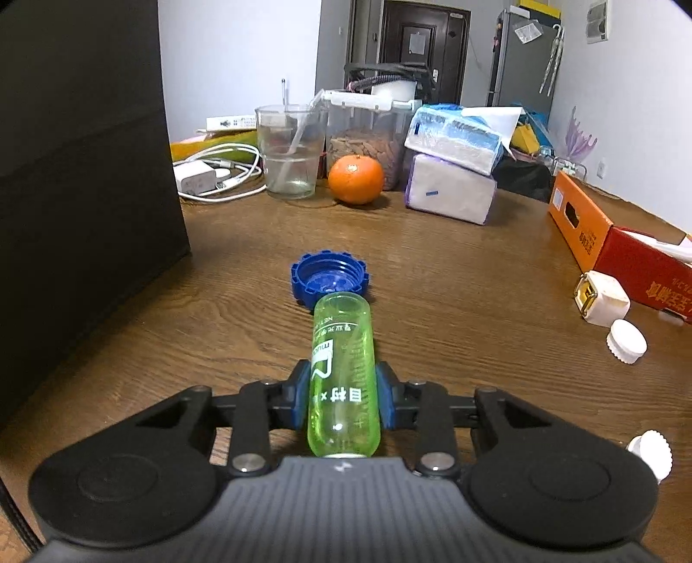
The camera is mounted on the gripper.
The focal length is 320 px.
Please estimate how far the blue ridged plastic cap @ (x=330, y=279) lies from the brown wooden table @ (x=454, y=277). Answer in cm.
10.9
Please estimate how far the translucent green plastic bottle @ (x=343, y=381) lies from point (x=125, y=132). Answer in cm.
21.2
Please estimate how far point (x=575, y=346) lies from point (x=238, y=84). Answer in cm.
291.5
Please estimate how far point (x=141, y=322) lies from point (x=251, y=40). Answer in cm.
279.2
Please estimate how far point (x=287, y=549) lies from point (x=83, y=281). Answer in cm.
21.7
